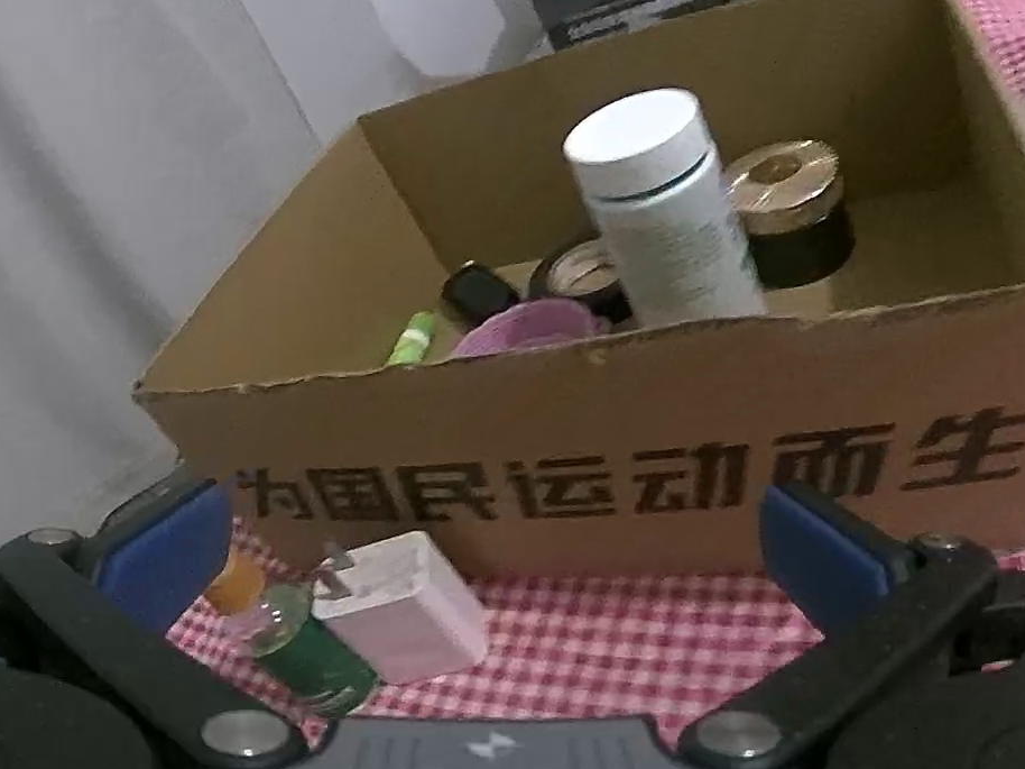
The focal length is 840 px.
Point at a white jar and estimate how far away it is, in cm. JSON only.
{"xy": [645, 159], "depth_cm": 29.0}
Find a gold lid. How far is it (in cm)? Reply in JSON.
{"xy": [788, 184], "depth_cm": 35.3}
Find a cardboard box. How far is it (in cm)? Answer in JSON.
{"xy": [931, 402], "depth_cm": 19.0}
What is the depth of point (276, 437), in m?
0.285
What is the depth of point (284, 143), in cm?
154.1
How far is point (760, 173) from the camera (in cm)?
36.8
